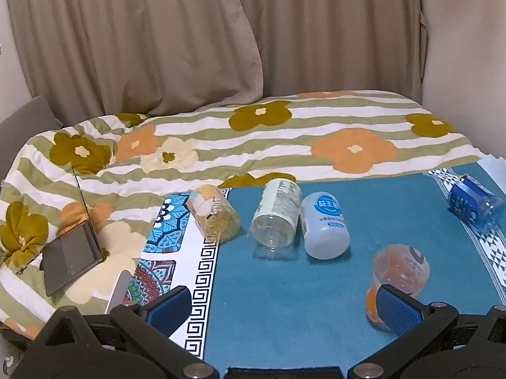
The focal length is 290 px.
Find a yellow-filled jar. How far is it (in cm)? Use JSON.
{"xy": [213, 214], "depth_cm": 40.2}
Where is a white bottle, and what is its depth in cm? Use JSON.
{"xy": [324, 225], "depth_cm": 35.2}
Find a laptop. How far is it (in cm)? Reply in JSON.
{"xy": [70, 252], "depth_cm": 69.7}
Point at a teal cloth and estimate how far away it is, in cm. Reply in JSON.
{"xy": [289, 302], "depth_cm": 34.7}
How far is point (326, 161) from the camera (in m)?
0.892
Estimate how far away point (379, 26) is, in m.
1.209
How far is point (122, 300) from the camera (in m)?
0.343
